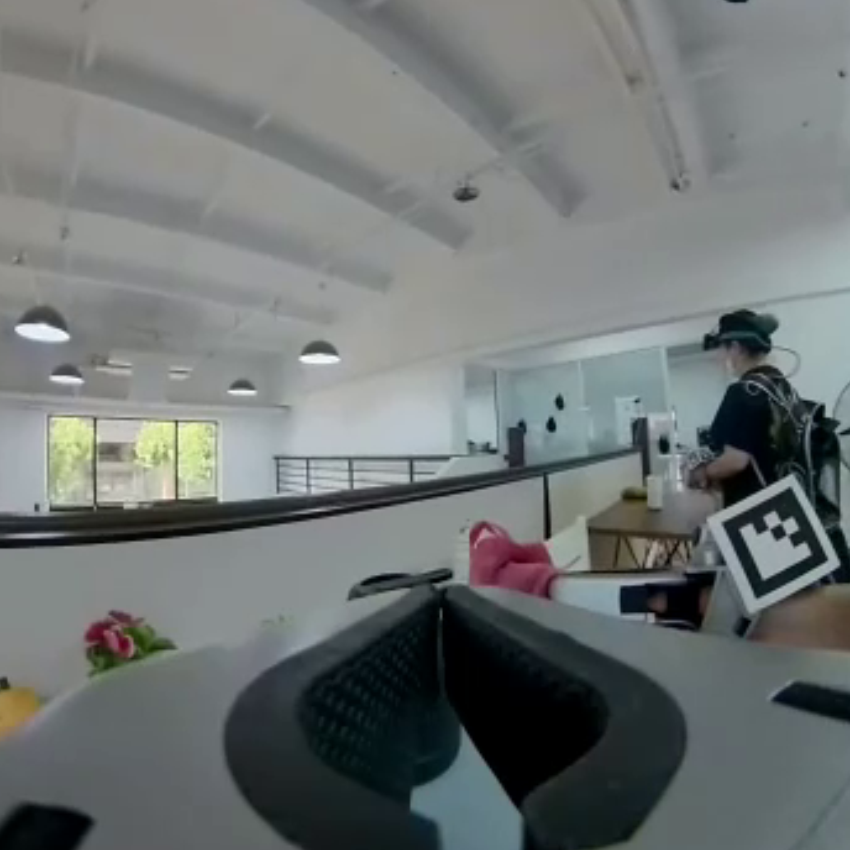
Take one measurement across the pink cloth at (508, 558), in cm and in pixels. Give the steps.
Actual span ≈ 6.8 cm
Endpoints: (471, 551), (554, 567)
Apparent span = √((554 − 471)² + (567 − 551)²) = 85 px
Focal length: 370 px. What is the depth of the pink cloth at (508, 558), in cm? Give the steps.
Depth = focal length × actual span / apparent span = 370 × 6.8 / 85 = 29.6 cm
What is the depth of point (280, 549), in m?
0.584
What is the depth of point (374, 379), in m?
5.374
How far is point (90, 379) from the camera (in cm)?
421.8
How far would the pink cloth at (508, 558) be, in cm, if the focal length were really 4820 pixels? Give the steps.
Depth = focal length × actual span / apparent span = 4820 × 6.8 / 85 = 385.6 cm
